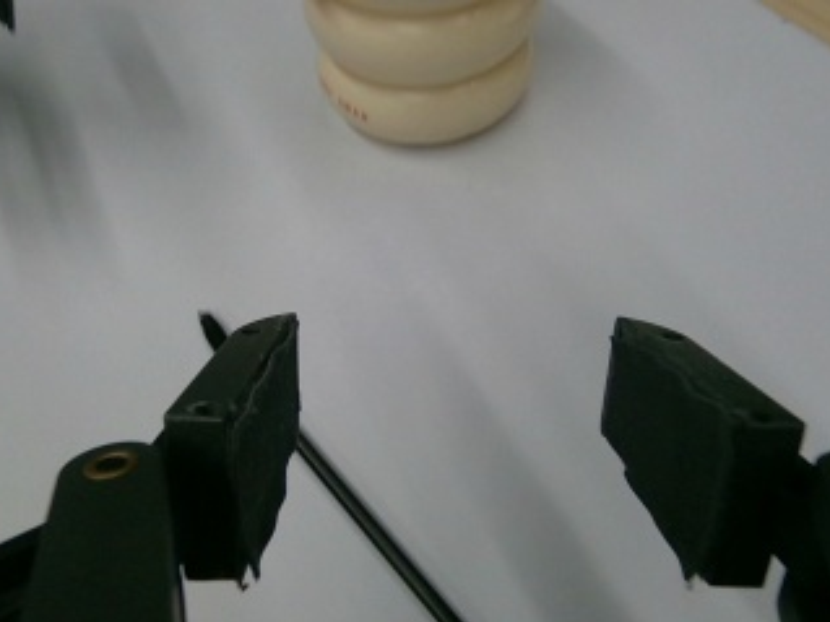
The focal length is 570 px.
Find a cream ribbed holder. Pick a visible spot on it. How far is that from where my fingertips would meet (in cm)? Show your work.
Where the fingertips would meet: pixel (442, 345), depth ≈ 11.2 cm
Cream ribbed holder: pixel (422, 58), depth ≈ 21.9 cm
Ahead = object depth − fingertip depth = 21.9 − 11.2 = 10.7 cm
Right of the fingertips ≈ 0.1 cm
Down from the fingertips ≈ -10.5 cm
Straight-line distance = √(ahead² + right² + down²) = √(10.7² + 0.1² + (-10.5)²) = 15.0 cm
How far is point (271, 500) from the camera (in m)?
0.080
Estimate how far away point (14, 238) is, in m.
0.267
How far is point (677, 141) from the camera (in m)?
0.256
